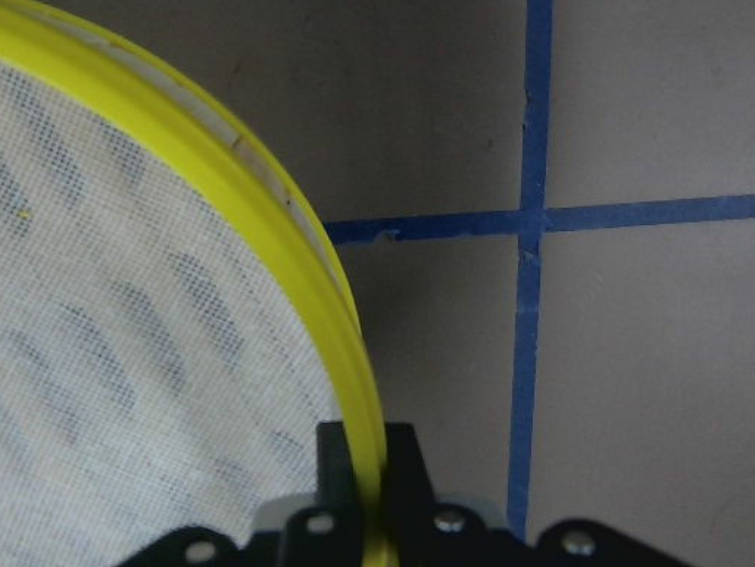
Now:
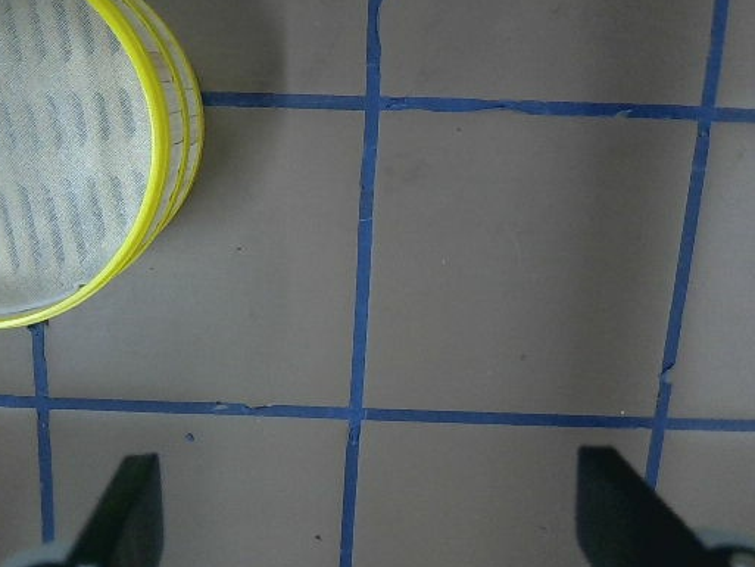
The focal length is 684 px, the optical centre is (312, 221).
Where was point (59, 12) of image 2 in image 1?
out of view
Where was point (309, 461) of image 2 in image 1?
out of view
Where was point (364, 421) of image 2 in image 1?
out of view
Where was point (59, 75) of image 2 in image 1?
out of view
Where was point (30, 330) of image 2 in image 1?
out of view
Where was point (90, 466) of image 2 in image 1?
out of view
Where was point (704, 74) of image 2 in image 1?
[519, 155]
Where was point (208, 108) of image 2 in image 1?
out of view
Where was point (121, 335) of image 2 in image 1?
out of view
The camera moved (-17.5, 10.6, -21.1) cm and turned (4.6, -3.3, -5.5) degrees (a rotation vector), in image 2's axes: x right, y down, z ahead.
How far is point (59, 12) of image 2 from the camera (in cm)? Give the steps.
In image 1: out of view, so can't triangulate
Estimated depth ≈ 38.0 cm
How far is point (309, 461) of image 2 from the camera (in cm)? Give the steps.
In image 1: out of view, so can't triangulate
Estimated depth ≈ 54.5 cm
